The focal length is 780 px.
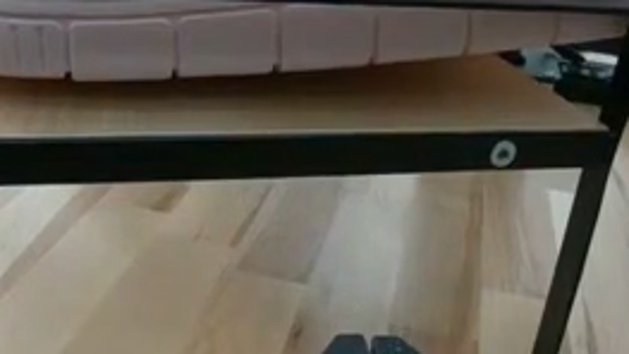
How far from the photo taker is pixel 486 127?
0.20 meters

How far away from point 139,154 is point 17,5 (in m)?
0.04

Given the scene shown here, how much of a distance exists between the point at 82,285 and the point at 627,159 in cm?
42.7

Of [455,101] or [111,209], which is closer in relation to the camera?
[455,101]

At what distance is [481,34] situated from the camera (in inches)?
7.75

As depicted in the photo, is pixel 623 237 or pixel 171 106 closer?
pixel 171 106

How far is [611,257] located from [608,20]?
0.30 metres

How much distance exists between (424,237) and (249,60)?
28.5cm

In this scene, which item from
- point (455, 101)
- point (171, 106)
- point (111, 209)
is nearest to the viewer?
point (171, 106)

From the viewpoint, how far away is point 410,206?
0.49 metres

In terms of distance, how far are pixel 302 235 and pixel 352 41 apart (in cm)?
26.0

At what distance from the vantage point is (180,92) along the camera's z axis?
0.20 meters

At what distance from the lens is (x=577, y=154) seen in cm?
20.4

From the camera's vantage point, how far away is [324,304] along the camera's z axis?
38.4 centimetres

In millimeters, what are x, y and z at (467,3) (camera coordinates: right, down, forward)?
(36, -40, 187)

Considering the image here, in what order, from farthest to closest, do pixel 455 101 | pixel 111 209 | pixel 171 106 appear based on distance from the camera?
pixel 111 209, pixel 455 101, pixel 171 106

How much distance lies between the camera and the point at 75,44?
18.0 centimetres

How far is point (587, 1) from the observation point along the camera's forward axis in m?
0.19

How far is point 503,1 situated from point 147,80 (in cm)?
8.7

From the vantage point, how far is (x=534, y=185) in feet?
1.77

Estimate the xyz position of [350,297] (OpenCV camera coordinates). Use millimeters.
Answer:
(18, 62, 391)

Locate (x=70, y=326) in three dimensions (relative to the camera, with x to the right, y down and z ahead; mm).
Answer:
(-111, 68, 346)
